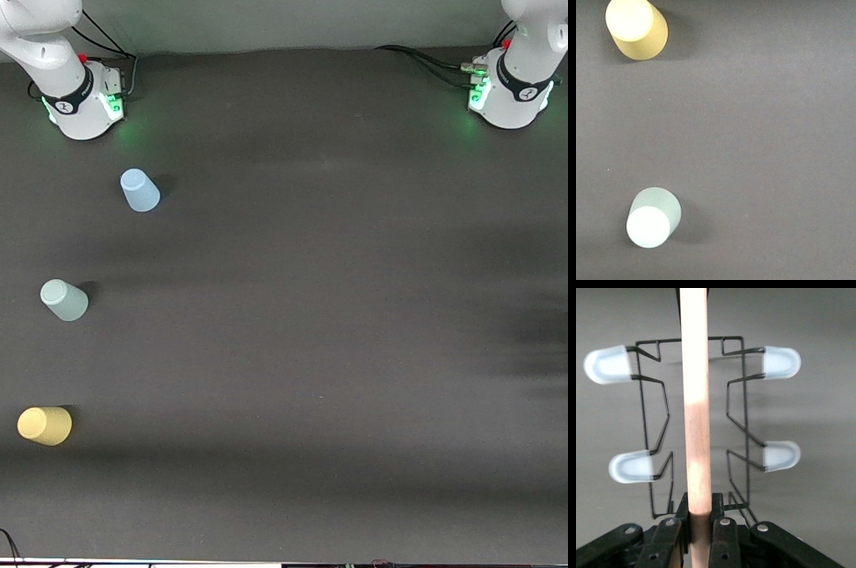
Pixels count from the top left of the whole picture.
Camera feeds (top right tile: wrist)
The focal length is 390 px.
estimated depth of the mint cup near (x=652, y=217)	50.2 centimetres
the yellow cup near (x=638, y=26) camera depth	46.2 centimetres
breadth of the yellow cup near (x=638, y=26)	6.5 centimetres
